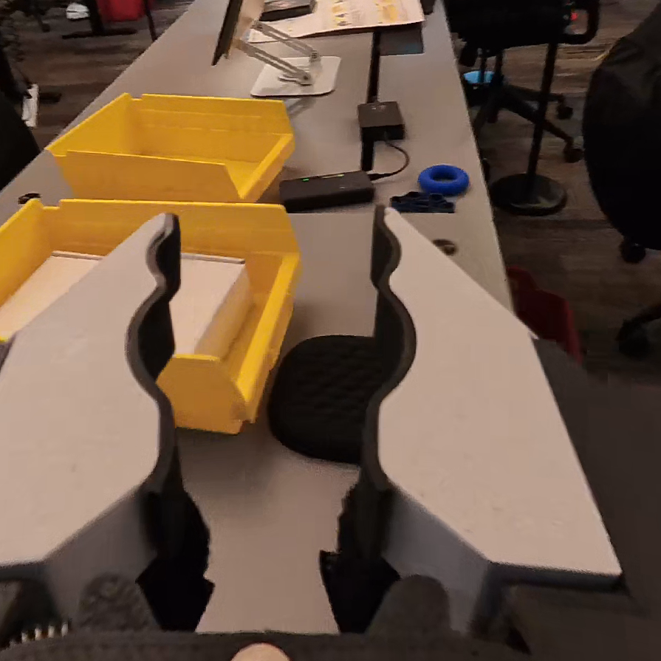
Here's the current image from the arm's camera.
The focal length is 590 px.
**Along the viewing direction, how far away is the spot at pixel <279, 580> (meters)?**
Roughly 0.411 meters from the viewpoint.

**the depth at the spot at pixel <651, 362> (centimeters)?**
It's roughly 151.9 centimeters from the lens.

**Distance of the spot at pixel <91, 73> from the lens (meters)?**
Maybe 3.396 meters.

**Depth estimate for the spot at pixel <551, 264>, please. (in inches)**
71.2 inches.

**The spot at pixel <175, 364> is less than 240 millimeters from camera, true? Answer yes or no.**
no

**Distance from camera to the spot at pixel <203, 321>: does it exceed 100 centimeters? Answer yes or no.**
no

